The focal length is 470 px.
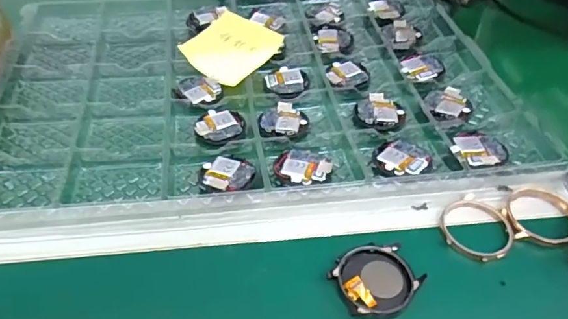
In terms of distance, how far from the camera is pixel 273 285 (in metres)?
0.29

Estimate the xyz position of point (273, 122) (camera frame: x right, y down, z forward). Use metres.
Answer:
(-0.009, -0.031, 0.396)

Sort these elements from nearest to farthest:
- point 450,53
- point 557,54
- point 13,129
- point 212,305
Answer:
point 212,305 → point 13,129 → point 450,53 → point 557,54

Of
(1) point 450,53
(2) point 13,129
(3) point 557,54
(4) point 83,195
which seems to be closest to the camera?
(4) point 83,195

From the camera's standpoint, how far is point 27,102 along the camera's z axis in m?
0.41

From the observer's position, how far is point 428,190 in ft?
1.14

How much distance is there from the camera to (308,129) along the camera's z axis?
0.40 metres

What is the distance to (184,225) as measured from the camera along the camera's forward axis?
31.7cm

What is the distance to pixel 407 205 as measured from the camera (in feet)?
1.11

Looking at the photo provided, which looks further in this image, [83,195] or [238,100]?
[238,100]

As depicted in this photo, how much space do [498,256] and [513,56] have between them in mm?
431

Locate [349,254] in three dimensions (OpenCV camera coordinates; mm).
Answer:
(41, 60, 300)

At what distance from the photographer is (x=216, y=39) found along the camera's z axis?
459 millimetres

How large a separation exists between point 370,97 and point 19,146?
0.976ft

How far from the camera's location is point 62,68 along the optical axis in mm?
450

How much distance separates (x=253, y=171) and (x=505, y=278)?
17.7cm

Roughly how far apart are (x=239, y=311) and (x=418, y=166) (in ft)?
0.55

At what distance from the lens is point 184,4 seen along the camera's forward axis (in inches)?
21.68

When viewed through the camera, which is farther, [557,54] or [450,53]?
[557,54]

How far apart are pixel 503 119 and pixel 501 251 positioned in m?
0.13

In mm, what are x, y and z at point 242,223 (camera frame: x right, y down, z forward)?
(-29, 44, 321)

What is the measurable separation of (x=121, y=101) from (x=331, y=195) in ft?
0.69

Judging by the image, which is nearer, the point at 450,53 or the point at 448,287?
the point at 448,287
